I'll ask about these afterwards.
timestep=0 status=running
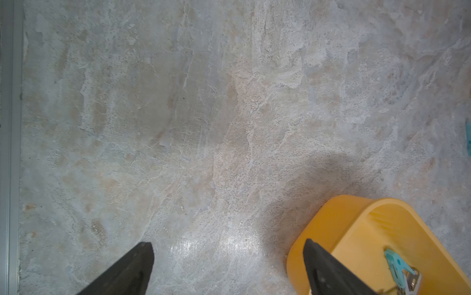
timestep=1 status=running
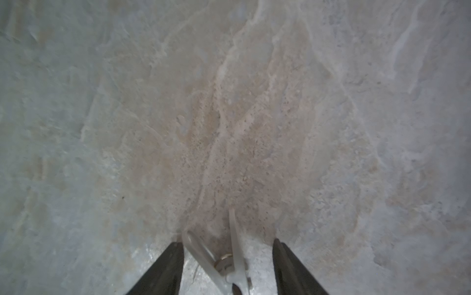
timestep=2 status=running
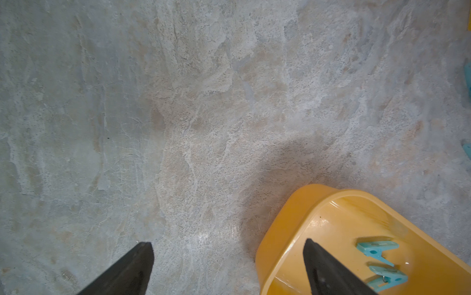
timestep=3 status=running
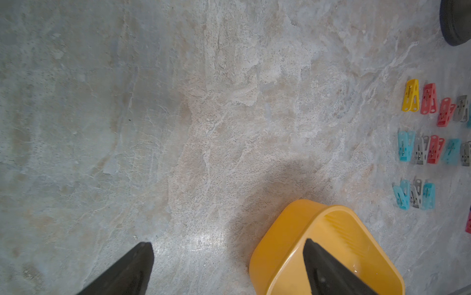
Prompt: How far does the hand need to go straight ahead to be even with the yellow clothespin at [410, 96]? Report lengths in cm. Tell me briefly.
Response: That'd be 25.7 cm.

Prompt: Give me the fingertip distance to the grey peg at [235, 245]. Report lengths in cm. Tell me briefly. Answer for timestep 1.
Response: It measures 0.3 cm.

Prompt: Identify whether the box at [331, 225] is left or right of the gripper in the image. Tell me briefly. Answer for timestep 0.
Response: It's right for the box at [331, 225].

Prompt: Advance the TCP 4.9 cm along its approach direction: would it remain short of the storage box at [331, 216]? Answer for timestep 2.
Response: yes

